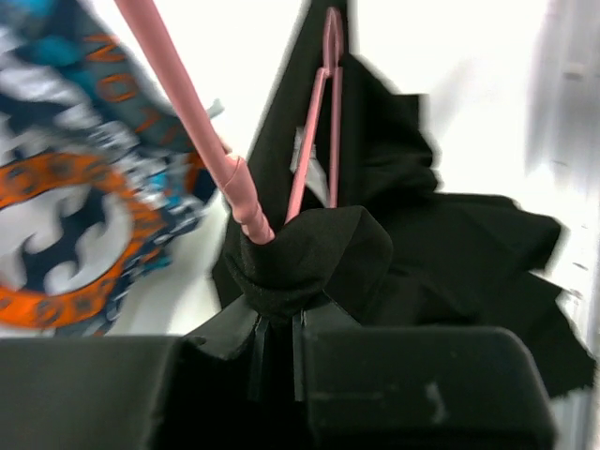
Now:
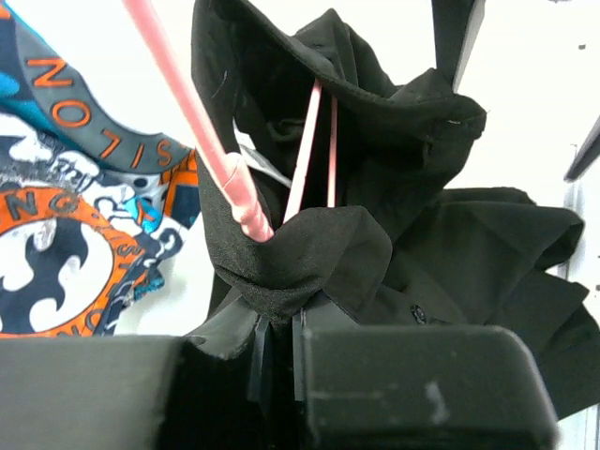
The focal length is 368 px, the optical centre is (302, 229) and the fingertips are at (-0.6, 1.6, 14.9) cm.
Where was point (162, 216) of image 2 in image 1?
[184, 193]
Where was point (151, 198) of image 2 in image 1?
[177, 175]
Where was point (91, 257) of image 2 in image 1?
[112, 227]
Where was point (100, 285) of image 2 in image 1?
[116, 256]
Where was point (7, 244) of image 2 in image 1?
[39, 205]
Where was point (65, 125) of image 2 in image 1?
[108, 98]
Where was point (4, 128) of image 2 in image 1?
[54, 96]
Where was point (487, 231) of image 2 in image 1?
[480, 232]
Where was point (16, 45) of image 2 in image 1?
[74, 22]
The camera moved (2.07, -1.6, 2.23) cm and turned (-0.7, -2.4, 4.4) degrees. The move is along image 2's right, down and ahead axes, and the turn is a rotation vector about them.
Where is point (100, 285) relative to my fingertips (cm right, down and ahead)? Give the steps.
Match in image 1: (116, 256)
Lens distortion: small
Without the rotation = (116, 256) rotated by (0.7, 2.4, -4.4) degrees = (137, 264)
Parallax in x = 137 - 100 = 37 px
Pixels from centre = 137 - 302 = -165 px
Depth = (focal length × move right - pixels from centre × move ahead) / parallax = (368 × 2.07 - (-165) × 2.23) / 37 = (761.76 - (-367.95)) / 37 = 1129.71 / 37 = 30.5 cm
Right of the camera ≈ -16.9 cm
Down from the camera ≈ 4.7 cm
From the fingertips = (right, down, depth) - fingertips = (-16.9, 4.7, 30.5) - (-0.6, 1.6, 14.9) = (-16.3, 3.1, 15.6) cm
Between the fingers? no
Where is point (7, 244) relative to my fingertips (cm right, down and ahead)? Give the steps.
Match in image 1: (39, 205)
Lens distortion: small
Without the rotation = (39, 205) rotated by (0.7, 2.4, -4.4) degrees = (60, 220)
Parallax in x = 60 - 7 = 53 px
Pixels from centre = 60 - 302 = -242 px
Depth = (focal length × move right - pixels from centre × move ahead) / parallax = (368 × 2.07 - (-242) × 2.23) / 53 = (761.76 - (-539.66)) / 53 = 1301.42 / 53 = 24.6 cm
Right of the camera ≈ -20.0 cm
Down from the camera ≈ 1.0 cm
From the fingertips = (right, down, depth) - fingertips = (-20.0, 1.0, 24.6) - (-0.6, 1.6, 14.9) = (-19.4, -0.6, 9.7) cm
Between the fingers? no
